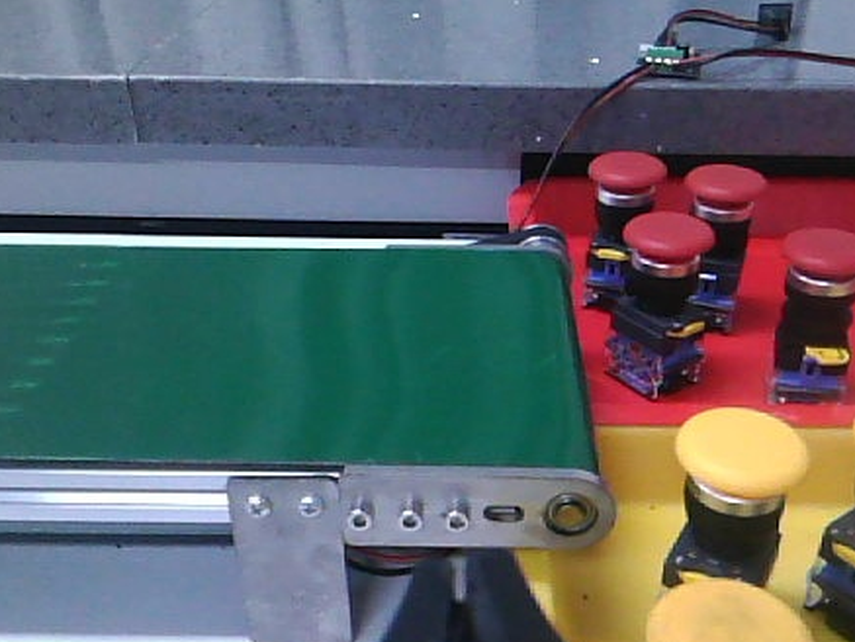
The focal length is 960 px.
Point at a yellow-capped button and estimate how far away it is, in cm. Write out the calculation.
Position in the image: (742, 453)
Opposite edges: (677, 453), (807, 453)
Apparent size = 807 − 677 = 130 px
True size ≈ 3.7 cm
Distance = focal length × true size / apparent size = 960 × 3.7 / 130 = 27.3 cm
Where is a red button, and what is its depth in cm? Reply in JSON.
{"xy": [828, 253], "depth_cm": 39.4}
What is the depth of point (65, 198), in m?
0.591
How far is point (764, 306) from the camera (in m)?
0.517
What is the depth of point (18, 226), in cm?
60.1
